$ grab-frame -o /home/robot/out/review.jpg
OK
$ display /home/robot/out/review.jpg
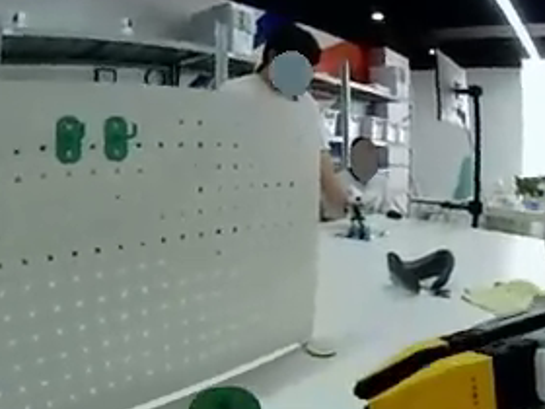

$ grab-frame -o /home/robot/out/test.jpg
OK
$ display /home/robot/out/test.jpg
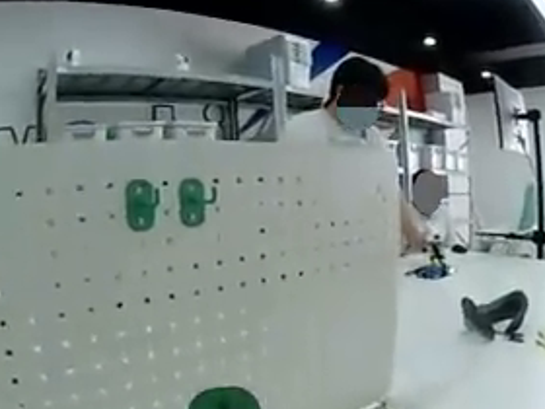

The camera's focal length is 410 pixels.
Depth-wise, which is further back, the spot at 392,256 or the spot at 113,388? Of the spot at 392,256 and the spot at 113,388, the more remote from the camera is the spot at 392,256.
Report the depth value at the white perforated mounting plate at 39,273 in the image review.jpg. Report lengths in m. Seen from the camera, the white perforated mounting plate at 39,273 in the image review.jpg lies at a depth of 0.34 m.
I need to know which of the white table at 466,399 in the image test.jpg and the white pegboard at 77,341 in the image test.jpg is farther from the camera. Between the white table at 466,399 in the image test.jpg and the white pegboard at 77,341 in the image test.jpg, the more distant from the lens is the white table.
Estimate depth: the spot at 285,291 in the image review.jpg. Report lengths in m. The camera sees the spot at 285,291 in the image review.jpg at a depth of 0.59 m.
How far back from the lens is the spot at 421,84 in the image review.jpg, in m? The spot at 421,84 in the image review.jpg appears at a camera distance of 5.28 m.
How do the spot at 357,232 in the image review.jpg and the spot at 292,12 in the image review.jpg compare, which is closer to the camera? Between the spot at 357,232 in the image review.jpg and the spot at 292,12 in the image review.jpg, the one more in the foreground is the spot at 357,232 in the image review.jpg.
